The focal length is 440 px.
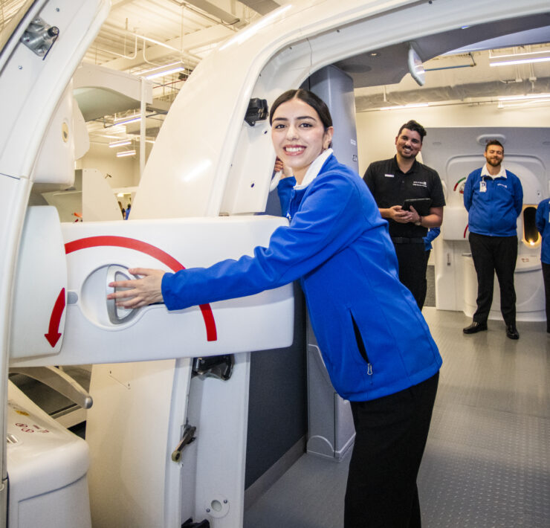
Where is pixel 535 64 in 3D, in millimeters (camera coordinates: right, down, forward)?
(4124, -3159, 7043)

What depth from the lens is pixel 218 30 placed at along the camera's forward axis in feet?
28.9

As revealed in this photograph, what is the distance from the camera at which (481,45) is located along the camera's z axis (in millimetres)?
2406

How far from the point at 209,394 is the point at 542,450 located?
2182mm

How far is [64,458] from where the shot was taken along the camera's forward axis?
3.57 ft

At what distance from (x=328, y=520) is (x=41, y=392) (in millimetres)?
2484

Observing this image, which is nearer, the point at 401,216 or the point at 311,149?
the point at 311,149

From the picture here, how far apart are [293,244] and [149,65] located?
36.2 feet

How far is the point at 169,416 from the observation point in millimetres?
1450

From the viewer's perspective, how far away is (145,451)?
60.3 inches

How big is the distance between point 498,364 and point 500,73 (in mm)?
5140

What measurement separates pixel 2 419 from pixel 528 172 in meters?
5.87

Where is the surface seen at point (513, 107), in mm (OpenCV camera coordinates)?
(5677, -3728, 10602)

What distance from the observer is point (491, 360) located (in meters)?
4.16

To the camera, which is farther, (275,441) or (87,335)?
(275,441)

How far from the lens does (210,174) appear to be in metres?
1.56

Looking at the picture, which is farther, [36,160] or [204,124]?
[204,124]

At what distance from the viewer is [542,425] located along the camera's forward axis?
9.58 feet

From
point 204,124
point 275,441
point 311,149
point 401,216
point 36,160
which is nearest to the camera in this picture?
point 36,160

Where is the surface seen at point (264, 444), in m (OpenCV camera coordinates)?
(-0.05, 0.93, 2.29)

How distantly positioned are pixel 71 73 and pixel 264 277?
623mm

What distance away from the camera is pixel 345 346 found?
4.08 feet

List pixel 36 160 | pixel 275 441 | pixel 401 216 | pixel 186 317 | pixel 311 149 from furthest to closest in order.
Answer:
pixel 401 216
pixel 275 441
pixel 311 149
pixel 186 317
pixel 36 160
